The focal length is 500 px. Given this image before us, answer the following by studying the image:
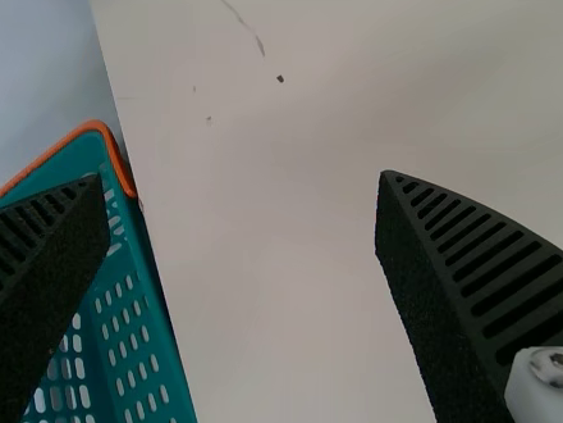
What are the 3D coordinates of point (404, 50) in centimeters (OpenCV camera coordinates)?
(7.5, -9.8, 29.9)

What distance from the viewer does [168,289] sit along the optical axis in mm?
319

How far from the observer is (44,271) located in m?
0.10

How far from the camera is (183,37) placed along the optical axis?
15.19 inches

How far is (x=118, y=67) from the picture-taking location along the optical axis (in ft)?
1.34

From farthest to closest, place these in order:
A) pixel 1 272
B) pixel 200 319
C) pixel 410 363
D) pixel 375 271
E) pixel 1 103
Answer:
pixel 1 103
pixel 200 319
pixel 375 271
pixel 410 363
pixel 1 272

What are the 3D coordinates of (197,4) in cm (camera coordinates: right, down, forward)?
(-6.8, -16.7, 39.2)

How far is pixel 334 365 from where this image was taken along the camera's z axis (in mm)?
262

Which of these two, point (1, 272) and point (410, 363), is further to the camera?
point (410, 363)

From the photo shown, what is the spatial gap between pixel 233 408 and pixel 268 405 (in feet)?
0.07

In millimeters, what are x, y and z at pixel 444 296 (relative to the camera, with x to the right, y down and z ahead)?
(29, 15, 91)

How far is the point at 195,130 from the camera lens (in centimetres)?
35.1

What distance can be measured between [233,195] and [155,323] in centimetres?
10.3

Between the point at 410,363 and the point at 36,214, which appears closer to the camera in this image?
the point at 36,214

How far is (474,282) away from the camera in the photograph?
0.297ft

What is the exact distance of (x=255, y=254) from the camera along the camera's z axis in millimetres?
301

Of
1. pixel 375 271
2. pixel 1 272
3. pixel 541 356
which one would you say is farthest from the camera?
pixel 375 271

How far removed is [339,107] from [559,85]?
0.392ft

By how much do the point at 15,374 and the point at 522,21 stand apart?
29.2 centimetres

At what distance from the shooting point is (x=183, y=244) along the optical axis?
325mm

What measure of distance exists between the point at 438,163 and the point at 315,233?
78 millimetres

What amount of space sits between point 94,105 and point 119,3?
233 mm
